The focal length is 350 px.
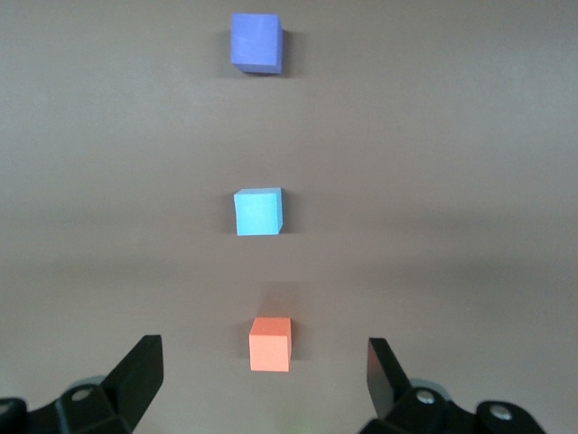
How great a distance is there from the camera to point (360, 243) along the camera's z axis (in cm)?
55.6

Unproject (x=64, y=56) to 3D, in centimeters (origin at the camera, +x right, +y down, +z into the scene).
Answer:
(-34.4, -24.5, 52.4)

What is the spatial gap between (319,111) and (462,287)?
14.17 inches

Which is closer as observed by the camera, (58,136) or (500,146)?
(500,146)

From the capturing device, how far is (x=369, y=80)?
50.1 centimetres

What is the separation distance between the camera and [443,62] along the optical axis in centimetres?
48.9

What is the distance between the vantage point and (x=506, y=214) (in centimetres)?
52.9

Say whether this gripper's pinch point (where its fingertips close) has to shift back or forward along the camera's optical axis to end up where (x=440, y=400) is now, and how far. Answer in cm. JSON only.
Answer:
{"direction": "back", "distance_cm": 6.0}

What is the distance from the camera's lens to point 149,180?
21.97 inches

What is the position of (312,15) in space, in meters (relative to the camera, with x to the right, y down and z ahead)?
(0.029, -0.285, 0.489)

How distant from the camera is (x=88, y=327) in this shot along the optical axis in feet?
2.058

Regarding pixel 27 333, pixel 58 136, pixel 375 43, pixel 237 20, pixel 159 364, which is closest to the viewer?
pixel 159 364

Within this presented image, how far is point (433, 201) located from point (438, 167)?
0.051 m

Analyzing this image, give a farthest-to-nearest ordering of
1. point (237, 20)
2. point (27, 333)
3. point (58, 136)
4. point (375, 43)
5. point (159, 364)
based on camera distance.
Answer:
point (27, 333) > point (58, 136) > point (375, 43) > point (237, 20) > point (159, 364)

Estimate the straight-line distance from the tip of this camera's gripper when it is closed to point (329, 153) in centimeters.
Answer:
40.3

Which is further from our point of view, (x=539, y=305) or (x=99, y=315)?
(x=99, y=315)

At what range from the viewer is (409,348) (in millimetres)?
590

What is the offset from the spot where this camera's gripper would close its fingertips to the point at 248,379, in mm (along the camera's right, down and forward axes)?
(-66, 230, 463)

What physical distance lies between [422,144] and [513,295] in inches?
11.28

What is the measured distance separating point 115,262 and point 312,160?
1.237 feet

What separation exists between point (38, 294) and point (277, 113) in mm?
531

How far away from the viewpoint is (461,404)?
1.992 ft

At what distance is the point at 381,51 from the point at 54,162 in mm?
537

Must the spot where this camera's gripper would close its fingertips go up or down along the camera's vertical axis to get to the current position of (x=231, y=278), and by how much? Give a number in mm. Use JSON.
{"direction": "down", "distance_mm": 40}

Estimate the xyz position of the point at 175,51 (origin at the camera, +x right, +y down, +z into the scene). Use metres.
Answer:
(-0.171, -0.247, 0.512)

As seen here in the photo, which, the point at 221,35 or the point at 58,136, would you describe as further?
the point at 58,136

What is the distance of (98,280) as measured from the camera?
0.604 m
